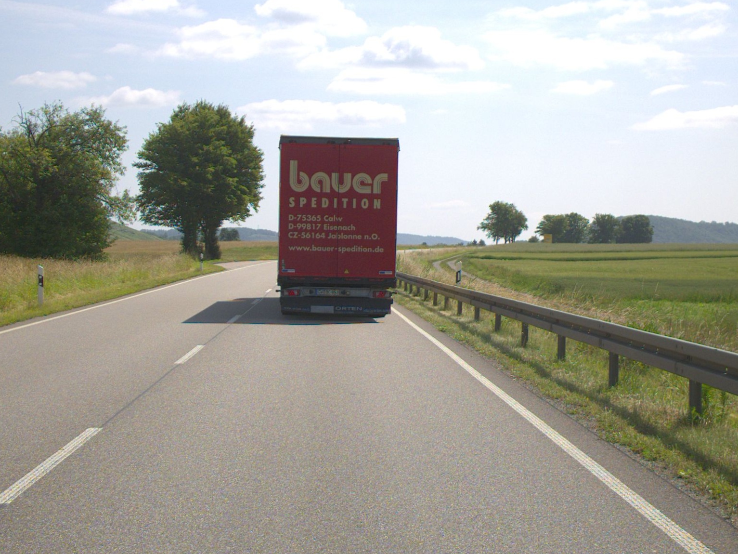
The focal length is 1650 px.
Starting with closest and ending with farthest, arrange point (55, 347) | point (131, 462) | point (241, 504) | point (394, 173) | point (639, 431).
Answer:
point (241, 504), point (131, 462), point (639, 431), point (55, 347), point (394, 173)

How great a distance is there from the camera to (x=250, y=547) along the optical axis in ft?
27.4

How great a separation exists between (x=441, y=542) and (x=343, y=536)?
52 centimetres

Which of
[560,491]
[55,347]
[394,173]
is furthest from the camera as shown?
[394,173]

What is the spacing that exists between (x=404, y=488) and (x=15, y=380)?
8.73m

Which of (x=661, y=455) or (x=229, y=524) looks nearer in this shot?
(x=229, y=524)

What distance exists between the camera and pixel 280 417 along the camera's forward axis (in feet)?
48.7

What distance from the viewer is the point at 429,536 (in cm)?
876

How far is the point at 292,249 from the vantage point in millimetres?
34079

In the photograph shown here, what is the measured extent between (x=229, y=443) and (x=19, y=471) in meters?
2.17

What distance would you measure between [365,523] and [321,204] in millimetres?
25443

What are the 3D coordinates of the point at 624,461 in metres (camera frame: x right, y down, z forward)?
(1.88, 1.34, 12.12)

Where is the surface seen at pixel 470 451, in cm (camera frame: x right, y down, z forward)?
(77, 132, 1255)

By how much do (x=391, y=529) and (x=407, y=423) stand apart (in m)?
5.57

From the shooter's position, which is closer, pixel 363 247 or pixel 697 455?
pixel 697 455

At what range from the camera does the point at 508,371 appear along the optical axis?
20.9 meters

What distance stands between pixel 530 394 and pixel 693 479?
671cm

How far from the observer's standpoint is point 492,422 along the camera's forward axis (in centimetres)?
1487

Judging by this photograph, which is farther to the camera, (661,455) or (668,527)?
(661,455)

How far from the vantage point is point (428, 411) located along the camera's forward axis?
15.6m

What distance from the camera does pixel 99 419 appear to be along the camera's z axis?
14.5 metres

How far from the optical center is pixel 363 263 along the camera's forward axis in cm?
3460

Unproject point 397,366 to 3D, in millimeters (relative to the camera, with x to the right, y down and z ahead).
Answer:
(376, 1160, 21460)
